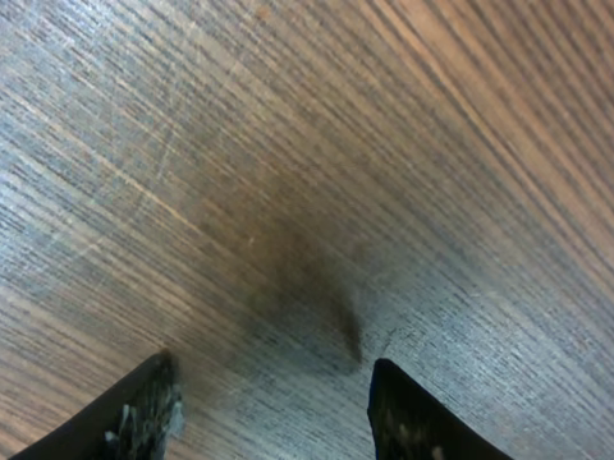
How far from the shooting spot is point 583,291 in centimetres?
11.0

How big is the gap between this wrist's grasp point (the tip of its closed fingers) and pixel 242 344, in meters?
0.010

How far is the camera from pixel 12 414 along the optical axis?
0.091 meters

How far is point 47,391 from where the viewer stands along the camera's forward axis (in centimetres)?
9.1

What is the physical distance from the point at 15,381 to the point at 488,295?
0.113 meters

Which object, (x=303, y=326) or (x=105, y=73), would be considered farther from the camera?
(x=303, y=326)

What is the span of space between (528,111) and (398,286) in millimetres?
48

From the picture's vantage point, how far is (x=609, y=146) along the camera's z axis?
100 millimetres

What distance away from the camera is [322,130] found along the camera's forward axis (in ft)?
0.284

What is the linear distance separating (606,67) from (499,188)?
1.33 inches

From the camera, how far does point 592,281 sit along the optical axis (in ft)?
0.360

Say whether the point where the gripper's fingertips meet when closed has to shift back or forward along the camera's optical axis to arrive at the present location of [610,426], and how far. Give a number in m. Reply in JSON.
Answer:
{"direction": "forward", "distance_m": 0.030}

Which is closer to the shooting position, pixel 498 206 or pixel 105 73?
pixel 105 73

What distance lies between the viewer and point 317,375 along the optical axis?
0.103 meters

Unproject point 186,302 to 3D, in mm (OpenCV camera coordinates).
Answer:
(-27, 16, 91)

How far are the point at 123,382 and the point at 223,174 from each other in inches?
1.75

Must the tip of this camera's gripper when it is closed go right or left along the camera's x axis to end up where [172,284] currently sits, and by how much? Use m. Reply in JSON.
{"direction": "left", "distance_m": 0.022}

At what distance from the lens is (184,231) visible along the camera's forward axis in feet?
0.285

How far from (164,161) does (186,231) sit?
1.5 cm

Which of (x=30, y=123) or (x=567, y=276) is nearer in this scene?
(x=30, y=123)

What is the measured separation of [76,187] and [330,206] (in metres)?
0.053

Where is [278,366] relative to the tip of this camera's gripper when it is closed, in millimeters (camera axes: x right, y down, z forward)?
(1, -1, 5)

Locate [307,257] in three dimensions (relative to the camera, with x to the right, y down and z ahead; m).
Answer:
(0.000, 0.006, 0.094)

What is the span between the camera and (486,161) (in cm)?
9.5

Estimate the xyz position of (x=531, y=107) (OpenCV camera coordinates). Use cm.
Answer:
(4.9, -2.7, 9.4)
